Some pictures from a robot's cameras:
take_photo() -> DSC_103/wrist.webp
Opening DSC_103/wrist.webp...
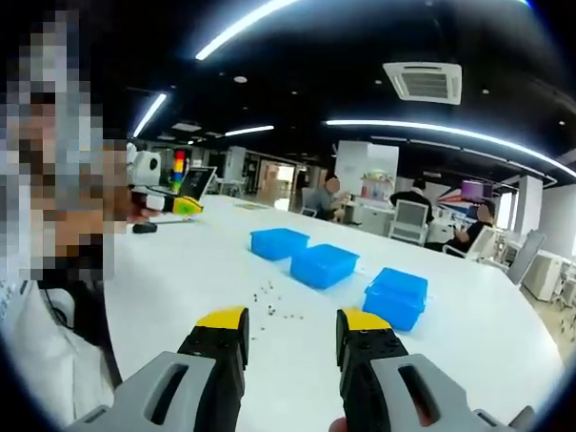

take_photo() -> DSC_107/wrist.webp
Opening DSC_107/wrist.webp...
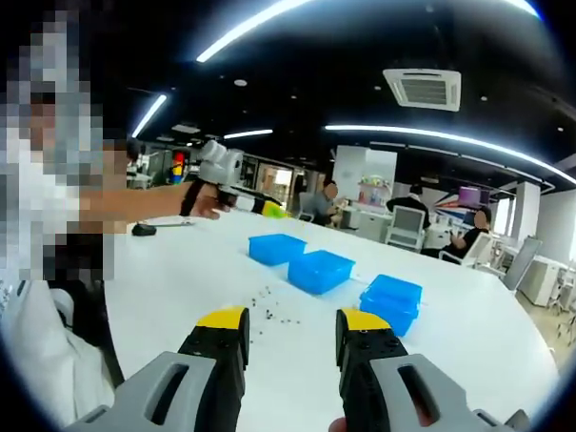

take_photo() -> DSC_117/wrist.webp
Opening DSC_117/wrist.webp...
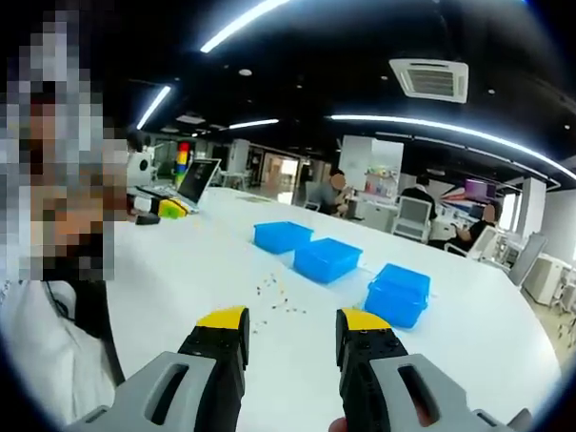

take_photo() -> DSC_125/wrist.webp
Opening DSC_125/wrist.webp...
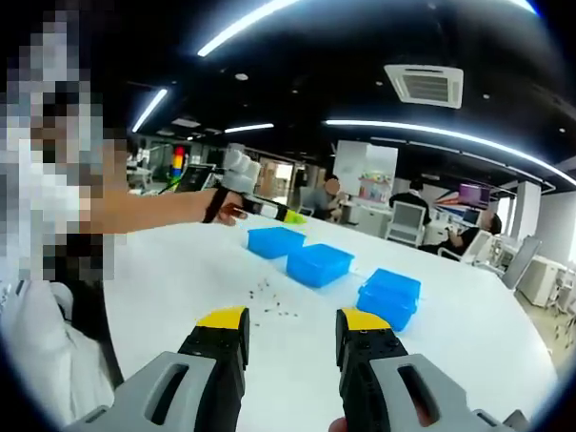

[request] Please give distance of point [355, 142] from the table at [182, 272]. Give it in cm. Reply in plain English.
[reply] Close to 432.7 cm.
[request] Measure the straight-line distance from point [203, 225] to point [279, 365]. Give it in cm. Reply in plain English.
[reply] About 64.2 cm.
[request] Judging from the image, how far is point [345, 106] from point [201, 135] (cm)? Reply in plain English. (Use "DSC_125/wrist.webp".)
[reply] Looks like 364.0 cm.
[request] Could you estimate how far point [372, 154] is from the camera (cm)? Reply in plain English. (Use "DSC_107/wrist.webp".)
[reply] Roughly 385.8 cm.
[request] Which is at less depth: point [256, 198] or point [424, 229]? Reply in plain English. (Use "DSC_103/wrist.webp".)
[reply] Point [424, 229], by the look of it.
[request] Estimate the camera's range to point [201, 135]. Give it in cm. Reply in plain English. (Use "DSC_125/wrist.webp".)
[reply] I'd say 464.1 cm.
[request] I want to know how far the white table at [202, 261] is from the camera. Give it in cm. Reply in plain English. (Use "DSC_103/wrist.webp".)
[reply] The depth is 45.0 cm.
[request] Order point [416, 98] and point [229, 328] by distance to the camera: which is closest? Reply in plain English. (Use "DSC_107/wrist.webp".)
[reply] It looks like point [229, 328] is nearer.
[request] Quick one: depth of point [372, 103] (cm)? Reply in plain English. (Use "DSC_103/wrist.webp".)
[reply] 267.0 cm, roughly.
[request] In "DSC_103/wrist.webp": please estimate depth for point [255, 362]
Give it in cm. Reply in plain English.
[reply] It's about 19.2 cm away.
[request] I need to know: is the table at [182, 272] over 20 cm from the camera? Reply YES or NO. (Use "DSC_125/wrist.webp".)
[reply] YES.
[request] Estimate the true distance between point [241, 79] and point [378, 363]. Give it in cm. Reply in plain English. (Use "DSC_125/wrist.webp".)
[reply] It's about 356.3 cm.
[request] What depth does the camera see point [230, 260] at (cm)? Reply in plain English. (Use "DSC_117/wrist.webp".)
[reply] I'd say 44.5 cm.
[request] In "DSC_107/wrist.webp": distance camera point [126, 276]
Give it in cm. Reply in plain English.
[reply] Its depth is about 30.5 cm.
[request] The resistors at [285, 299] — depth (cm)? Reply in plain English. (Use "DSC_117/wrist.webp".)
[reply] That's 32.8 cm.
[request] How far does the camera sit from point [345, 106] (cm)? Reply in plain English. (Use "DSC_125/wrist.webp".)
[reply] I'd estimate 304.3 cm.
